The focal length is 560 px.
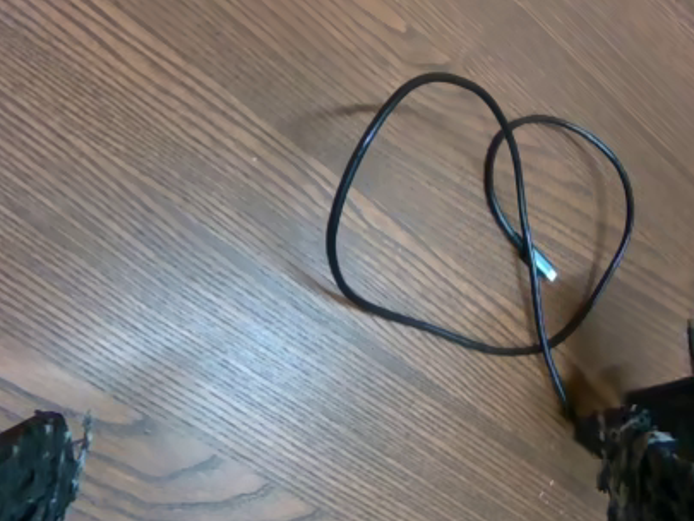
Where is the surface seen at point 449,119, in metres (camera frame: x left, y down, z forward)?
(-0.068, -0.094, 0.366)

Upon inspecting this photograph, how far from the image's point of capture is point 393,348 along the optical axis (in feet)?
1.053

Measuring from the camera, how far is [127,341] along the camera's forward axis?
26.0cm

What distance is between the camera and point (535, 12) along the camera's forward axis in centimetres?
42.0

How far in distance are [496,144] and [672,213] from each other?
189 millimetres

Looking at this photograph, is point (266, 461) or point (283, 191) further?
point (283, 191)

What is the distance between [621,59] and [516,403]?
12.00 inches

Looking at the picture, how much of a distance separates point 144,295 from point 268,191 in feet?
0.277

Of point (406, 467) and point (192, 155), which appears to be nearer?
point (192, 155)

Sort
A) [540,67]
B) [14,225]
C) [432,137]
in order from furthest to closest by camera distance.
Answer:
[540,67] → [432,137] → [14,225]

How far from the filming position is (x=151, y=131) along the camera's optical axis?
27.9 centimetres

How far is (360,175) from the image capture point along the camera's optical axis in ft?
1.080

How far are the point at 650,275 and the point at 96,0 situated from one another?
0.420 m

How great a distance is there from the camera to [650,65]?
1.563ft

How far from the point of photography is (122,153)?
0.271 metres

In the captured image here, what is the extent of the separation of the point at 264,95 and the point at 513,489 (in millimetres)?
278

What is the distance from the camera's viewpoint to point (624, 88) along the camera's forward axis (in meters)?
0.455

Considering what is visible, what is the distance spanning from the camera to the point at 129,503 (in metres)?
0.251

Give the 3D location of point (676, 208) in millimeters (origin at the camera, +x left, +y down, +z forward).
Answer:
(-274, -44, 460)

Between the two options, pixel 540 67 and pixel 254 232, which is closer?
pixel 254 232

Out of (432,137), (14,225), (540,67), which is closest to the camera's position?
(14,225)

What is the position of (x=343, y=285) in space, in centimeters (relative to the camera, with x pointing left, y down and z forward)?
(0.2, 1.4, 31.2)

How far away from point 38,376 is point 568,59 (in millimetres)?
415
